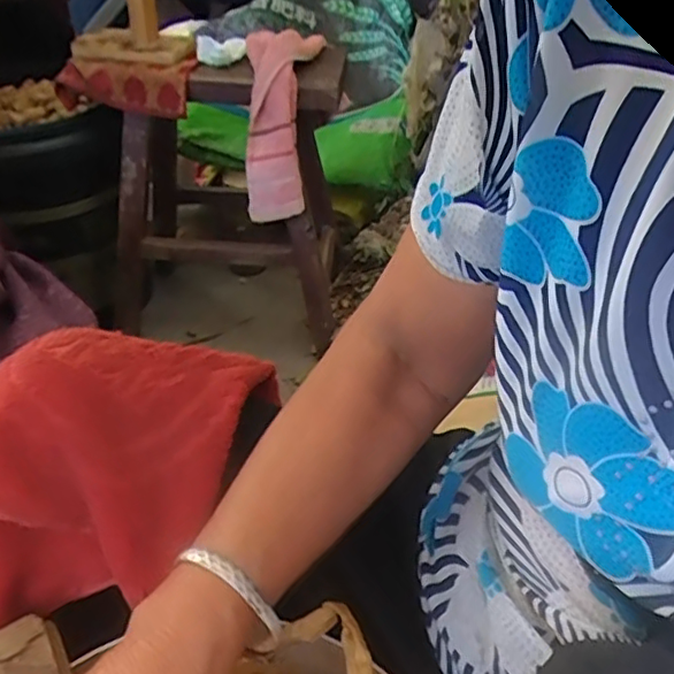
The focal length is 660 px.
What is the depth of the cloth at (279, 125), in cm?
85.1
